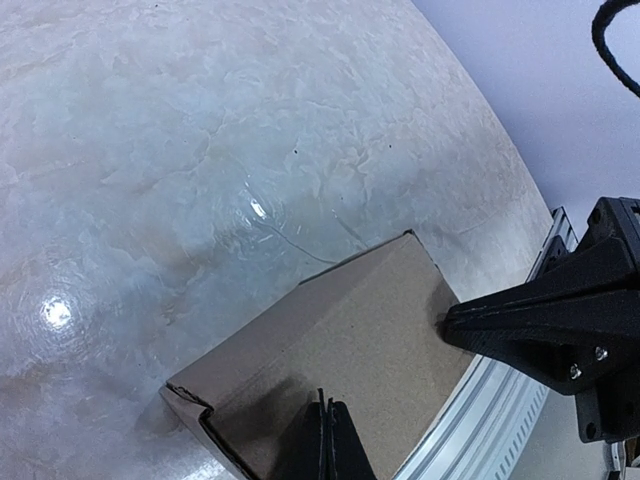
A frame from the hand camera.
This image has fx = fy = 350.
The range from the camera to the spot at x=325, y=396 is 99 mm.
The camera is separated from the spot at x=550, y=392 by 351 mm.
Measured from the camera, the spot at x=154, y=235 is 185 mm away.
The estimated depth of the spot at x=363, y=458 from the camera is 65 mm.
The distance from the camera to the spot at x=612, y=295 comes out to 95 mm.
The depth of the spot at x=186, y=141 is 214 mm.
